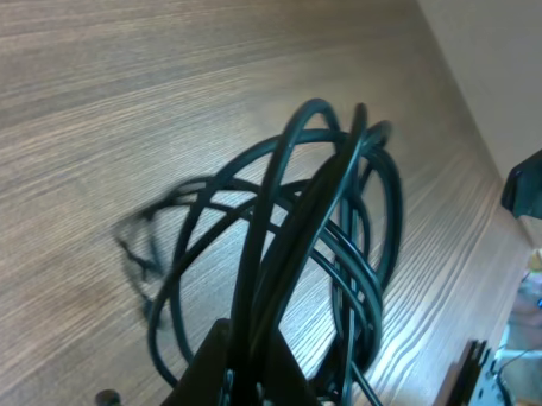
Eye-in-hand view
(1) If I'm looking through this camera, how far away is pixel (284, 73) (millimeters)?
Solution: 465 mm
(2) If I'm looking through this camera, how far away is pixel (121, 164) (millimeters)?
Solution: 305 mm
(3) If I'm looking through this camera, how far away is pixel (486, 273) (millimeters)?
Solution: 675 mm
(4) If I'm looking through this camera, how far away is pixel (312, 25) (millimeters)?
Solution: 528 mm
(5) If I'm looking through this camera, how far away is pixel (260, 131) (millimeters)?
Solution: 416 mm
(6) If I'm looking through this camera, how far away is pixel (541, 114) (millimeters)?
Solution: 746 mm
